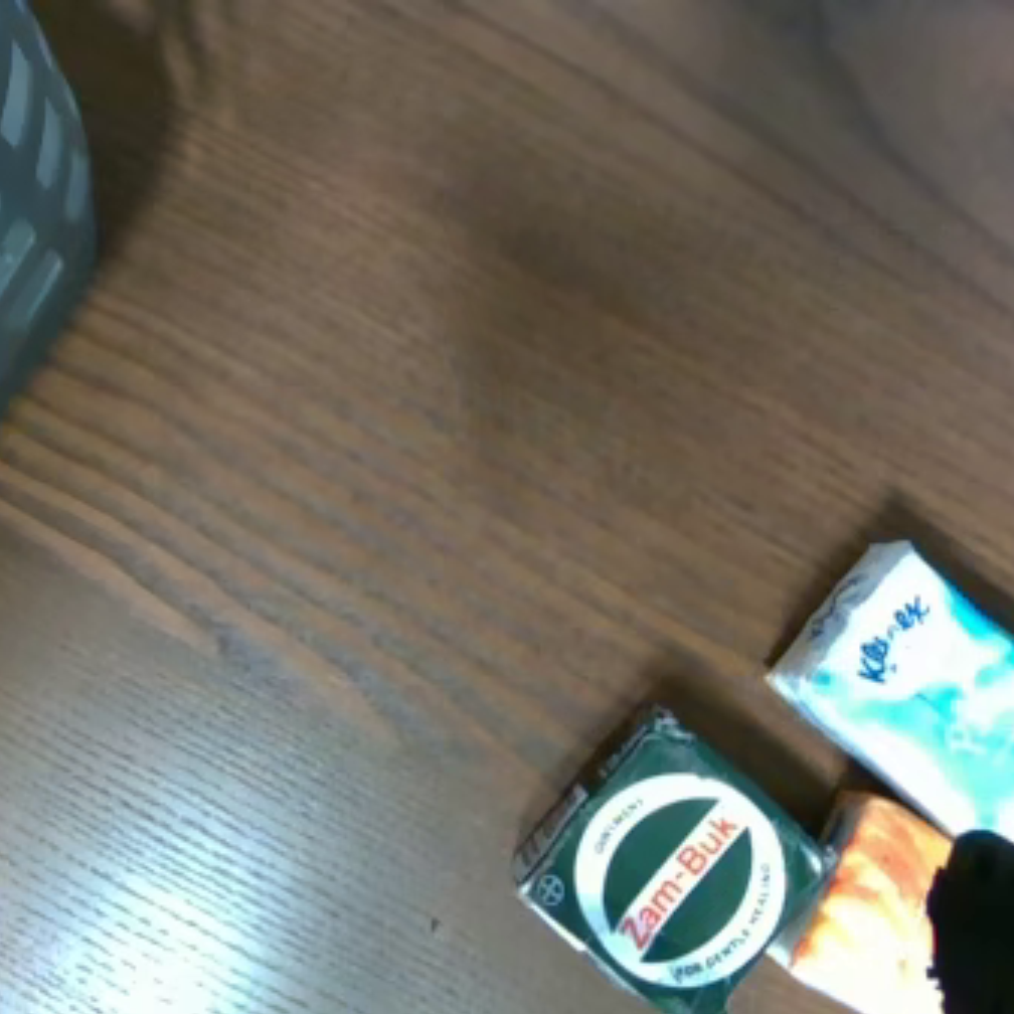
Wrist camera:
the green Zam-Buk tin located at <668, 870> camera distance: 260mm
the green Zam-Buk tin located at <668, 870> width estimate: 65mm
